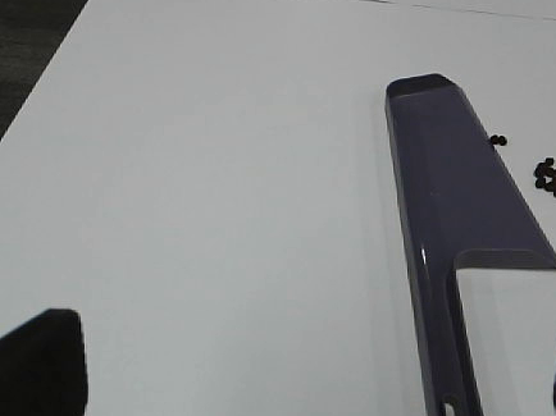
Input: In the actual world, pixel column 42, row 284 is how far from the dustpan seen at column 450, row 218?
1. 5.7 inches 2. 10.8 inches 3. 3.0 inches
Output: 2
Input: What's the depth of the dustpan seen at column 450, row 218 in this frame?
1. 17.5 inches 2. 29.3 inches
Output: 1
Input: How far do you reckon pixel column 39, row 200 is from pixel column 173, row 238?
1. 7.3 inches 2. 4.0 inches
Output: 2
